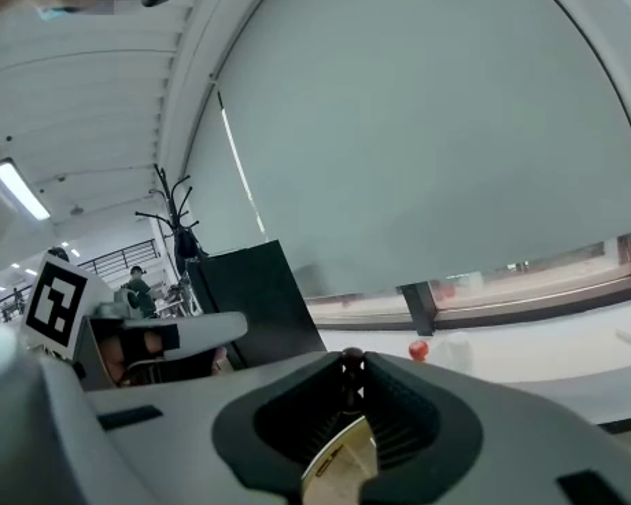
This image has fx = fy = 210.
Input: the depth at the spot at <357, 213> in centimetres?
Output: About 83.0 centimeters.
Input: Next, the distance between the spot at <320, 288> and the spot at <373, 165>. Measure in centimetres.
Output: About 71.7 centimeters.
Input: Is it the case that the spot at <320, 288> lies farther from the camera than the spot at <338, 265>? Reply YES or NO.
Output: YES.
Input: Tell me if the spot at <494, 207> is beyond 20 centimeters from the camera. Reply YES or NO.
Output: YES.
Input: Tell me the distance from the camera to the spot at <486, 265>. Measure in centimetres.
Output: About 51.7 centimeters.
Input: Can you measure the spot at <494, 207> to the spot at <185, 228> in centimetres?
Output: About 141.1 centimeters.
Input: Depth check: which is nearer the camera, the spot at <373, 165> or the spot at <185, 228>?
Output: The spot at <373, 165>.
